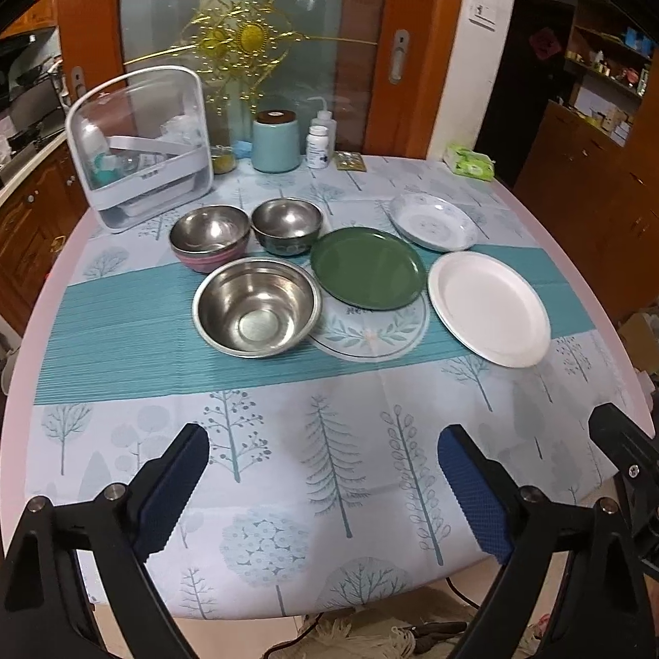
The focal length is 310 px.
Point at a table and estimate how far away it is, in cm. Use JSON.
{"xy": [69, 284], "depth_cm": 41.7}
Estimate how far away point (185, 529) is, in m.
0.253
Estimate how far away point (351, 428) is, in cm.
32.9
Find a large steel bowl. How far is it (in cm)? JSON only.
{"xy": [257, 305], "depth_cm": 40.4}
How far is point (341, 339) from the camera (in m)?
0.391
